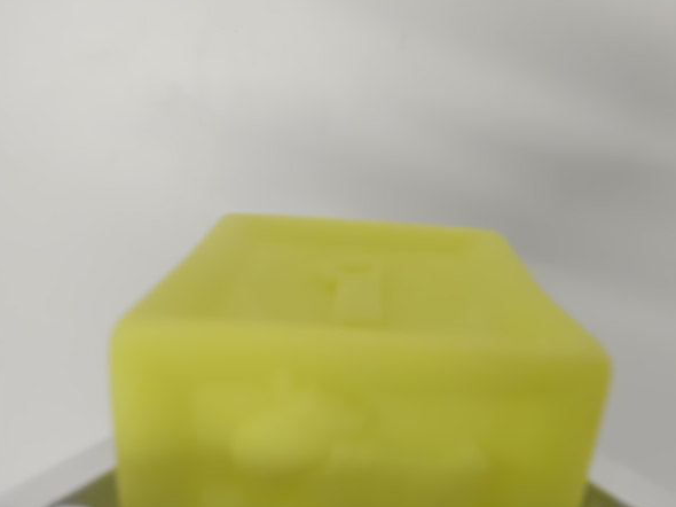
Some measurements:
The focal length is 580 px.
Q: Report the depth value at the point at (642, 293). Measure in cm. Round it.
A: The depth is 29cm.
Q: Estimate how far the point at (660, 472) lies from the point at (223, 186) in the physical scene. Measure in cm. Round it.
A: It's about 28cm.
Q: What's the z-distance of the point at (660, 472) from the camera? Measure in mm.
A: 321mm.
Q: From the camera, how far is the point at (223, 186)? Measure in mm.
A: It's roughly 278mm from the lens.
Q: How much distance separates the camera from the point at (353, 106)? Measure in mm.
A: The point at (353, 106) sits about 264mm away.
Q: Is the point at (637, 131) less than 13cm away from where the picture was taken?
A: No.
